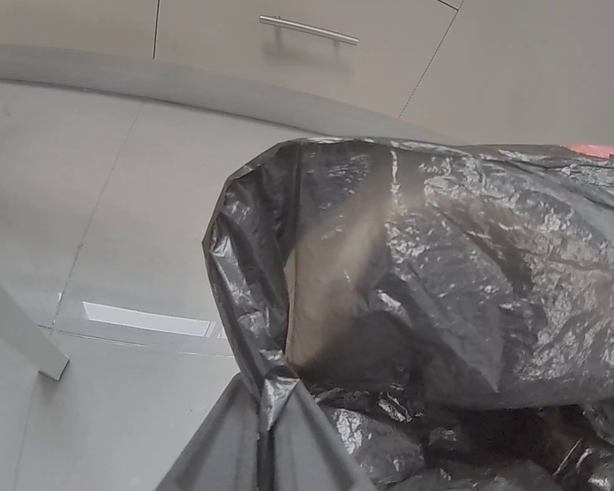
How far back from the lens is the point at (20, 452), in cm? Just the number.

19.3

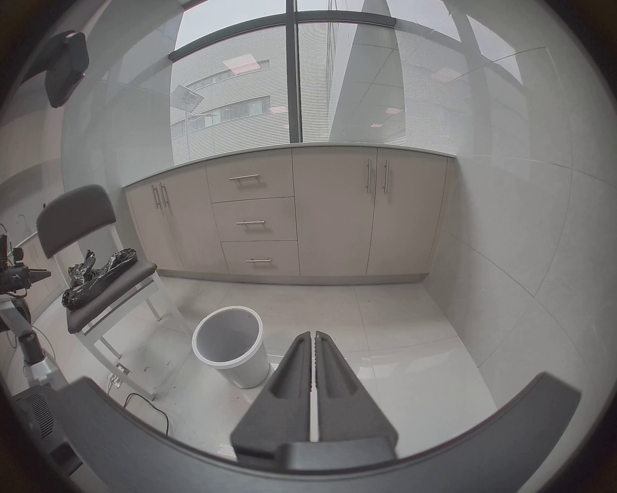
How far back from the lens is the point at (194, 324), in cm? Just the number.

73.8

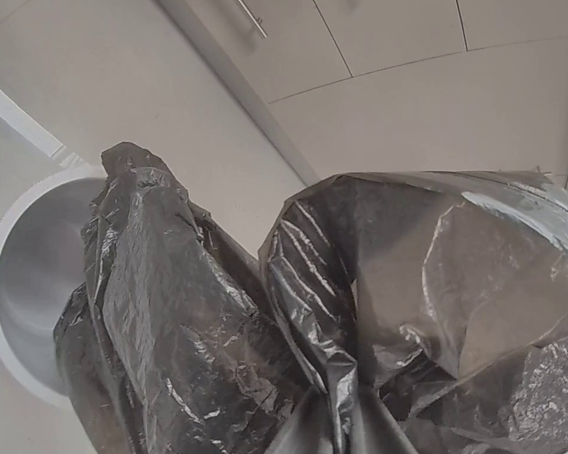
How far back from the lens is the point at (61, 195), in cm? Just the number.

26.2

